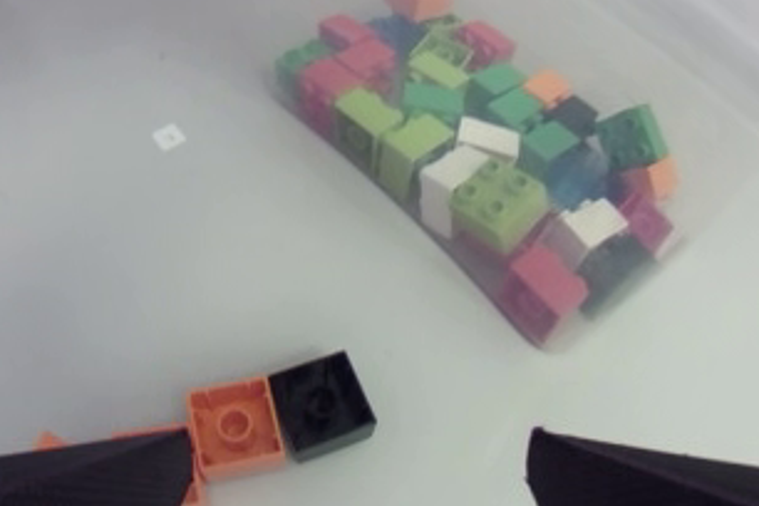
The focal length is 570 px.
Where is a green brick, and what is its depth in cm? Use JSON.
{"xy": [502, 199], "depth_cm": 20.8}
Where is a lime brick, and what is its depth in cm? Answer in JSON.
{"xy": [365, 117], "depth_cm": 25.3}
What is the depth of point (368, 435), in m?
0.214
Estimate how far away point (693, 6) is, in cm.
9.2
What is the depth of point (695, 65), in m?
0.099
